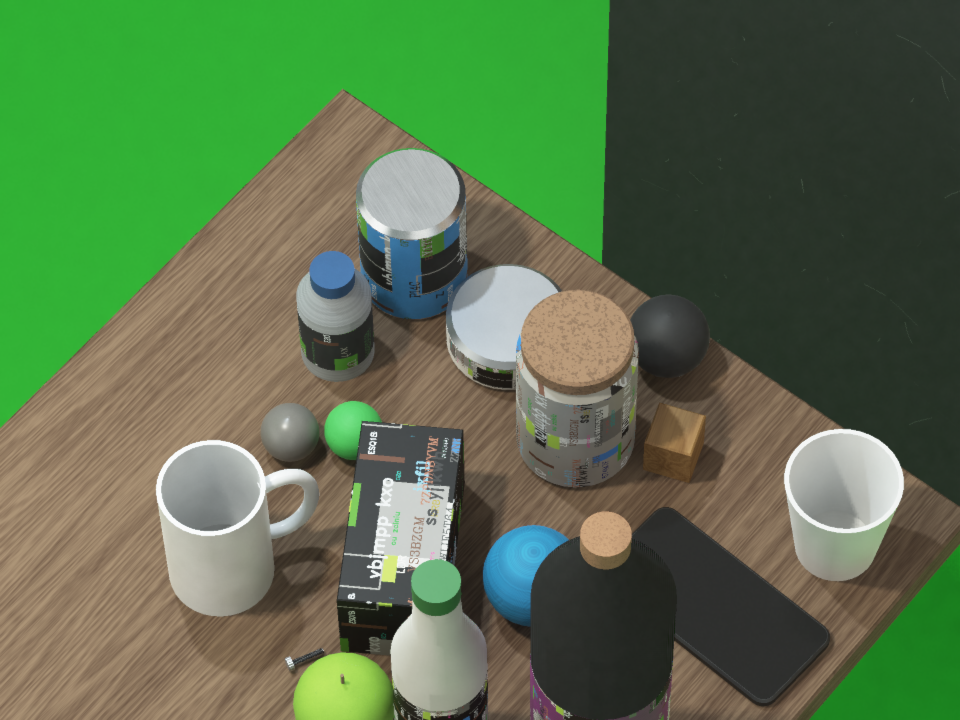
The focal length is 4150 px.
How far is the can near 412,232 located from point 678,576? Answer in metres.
about 0.3 metres
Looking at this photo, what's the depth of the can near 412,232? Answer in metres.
about 2.8 metres
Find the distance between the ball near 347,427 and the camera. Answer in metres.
about 2.8 metres
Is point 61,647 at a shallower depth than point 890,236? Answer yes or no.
yes
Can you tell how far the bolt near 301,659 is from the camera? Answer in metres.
about 2.7 metres
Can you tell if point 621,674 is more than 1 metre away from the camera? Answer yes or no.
yes
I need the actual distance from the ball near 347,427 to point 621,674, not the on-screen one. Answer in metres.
about 0.4 metres
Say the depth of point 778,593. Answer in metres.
about 2.7 metres
